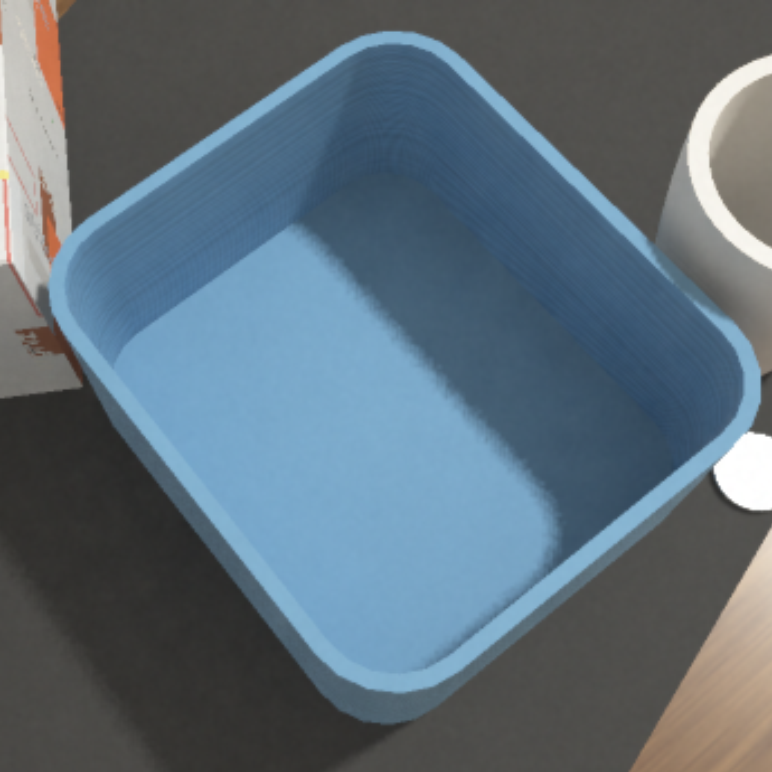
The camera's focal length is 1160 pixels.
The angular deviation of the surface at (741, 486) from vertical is 89°.
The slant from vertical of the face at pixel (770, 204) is 8°.
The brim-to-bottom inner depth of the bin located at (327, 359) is 59 millimeters.
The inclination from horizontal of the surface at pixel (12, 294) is 90°.
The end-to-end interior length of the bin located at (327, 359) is 128 millimeters.
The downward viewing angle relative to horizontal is 68°.
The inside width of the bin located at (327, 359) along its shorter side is 112 millimeters.
